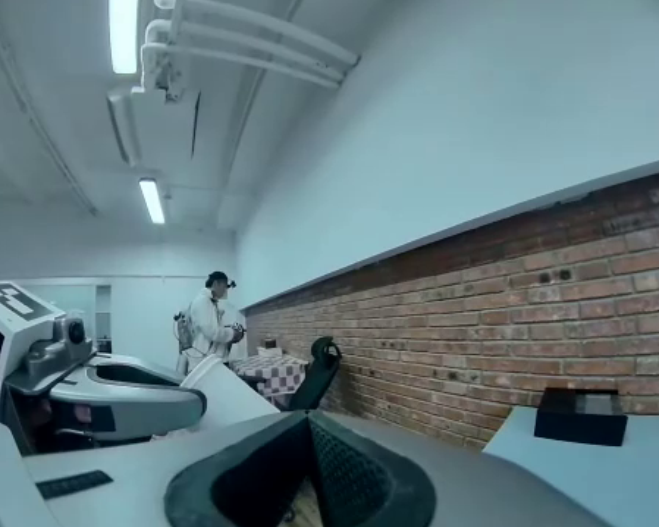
In the depth comparison of the surface at <185, 256> and the surface at <118, 179>, the closer one is the surface at <118, 179>.
The z-distance from the camera to the surface at <394, 353> is 1.10 m.
The camera's distance to the surface at <330, 141> comes out to 1.53 m.
In this image, the depth of the surface at <405, 329> is roughly 1.06 m.
The surface at <250, 247> lies at roughly 3.30 m from the camera.
Straight-line distance, the surface at <185, 256> to the surface at <250, 247>: 1.74 m.
